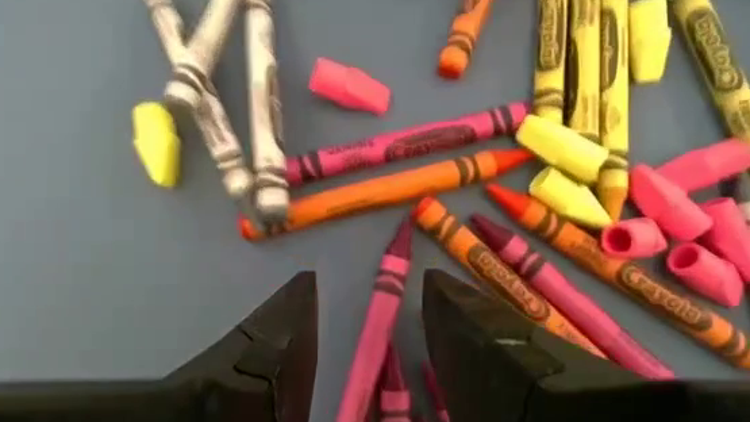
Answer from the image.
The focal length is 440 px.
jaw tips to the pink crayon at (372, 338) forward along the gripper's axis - 1 cm
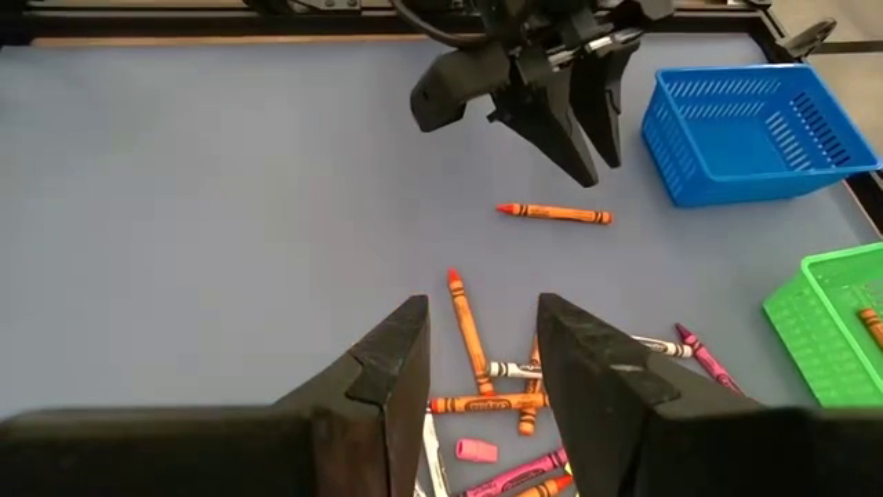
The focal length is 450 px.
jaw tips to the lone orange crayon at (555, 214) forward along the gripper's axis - 24 cm
